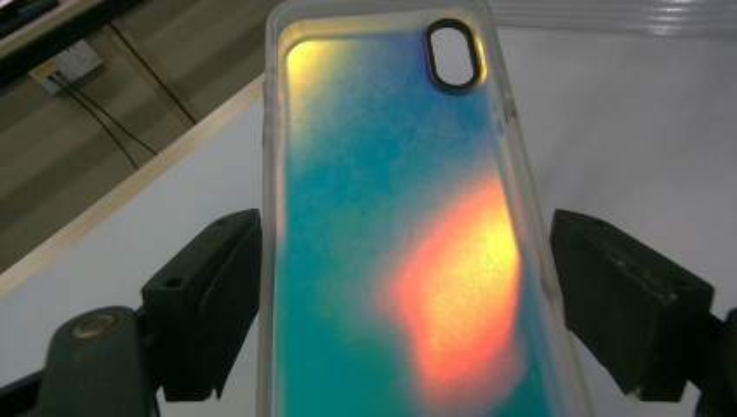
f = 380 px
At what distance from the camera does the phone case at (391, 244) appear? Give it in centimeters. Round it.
8 cm
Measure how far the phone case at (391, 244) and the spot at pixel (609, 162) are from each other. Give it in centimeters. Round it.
16 cm
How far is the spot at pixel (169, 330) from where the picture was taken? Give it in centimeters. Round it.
7 cm
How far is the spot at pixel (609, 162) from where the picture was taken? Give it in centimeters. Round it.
19 cm
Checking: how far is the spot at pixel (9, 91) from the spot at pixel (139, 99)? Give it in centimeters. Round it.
32 cm
